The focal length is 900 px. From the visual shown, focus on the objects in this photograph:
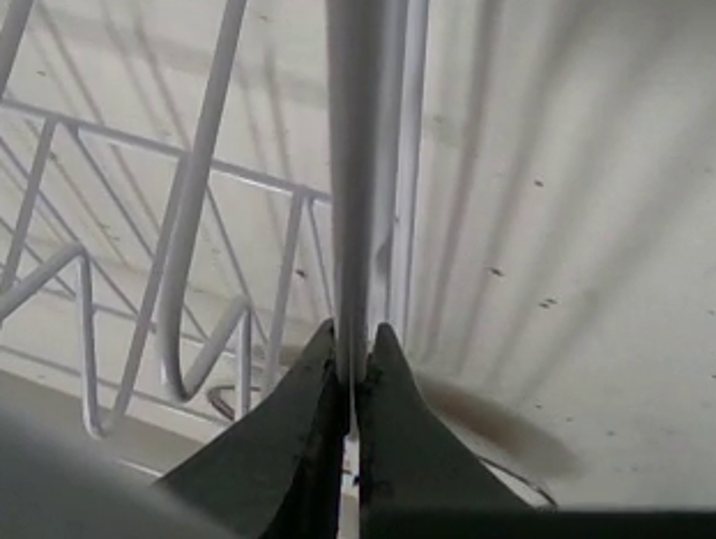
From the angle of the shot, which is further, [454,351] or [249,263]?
[454,351]

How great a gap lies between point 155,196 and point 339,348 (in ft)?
0.65

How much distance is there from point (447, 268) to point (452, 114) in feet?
0.29

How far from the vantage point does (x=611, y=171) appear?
200 millimetres

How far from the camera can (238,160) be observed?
0.846 ft

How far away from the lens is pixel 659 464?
0.41 meters

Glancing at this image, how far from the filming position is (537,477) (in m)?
0.53

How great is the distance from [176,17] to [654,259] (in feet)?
0.43

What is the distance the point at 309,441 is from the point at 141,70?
0.520 feet

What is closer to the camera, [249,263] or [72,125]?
[72,125]

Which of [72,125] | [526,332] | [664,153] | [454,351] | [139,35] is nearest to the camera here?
[664,153]

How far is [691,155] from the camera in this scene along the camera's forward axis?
0.18m

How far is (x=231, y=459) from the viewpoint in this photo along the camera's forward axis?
0.292ft

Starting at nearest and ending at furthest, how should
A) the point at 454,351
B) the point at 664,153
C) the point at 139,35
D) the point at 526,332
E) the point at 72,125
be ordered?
the point at 664,153 → the point at 139,35 → the point at 72,125 → the point at 526,332 → the point at 454,351

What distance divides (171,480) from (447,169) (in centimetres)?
15.1

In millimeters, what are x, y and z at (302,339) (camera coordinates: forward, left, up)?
(402, 24, -31)

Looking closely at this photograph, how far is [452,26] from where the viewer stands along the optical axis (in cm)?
17.1

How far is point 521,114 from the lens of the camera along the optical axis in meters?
0.19

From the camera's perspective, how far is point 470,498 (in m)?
0.08

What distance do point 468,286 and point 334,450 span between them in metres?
0.20

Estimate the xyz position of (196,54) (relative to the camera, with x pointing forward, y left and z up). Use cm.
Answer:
(21.2, 3.8, 5.1)

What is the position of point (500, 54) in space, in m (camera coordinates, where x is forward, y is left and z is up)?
(0.174, -0.028, 0.042)

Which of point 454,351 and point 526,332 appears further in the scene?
point 454,351
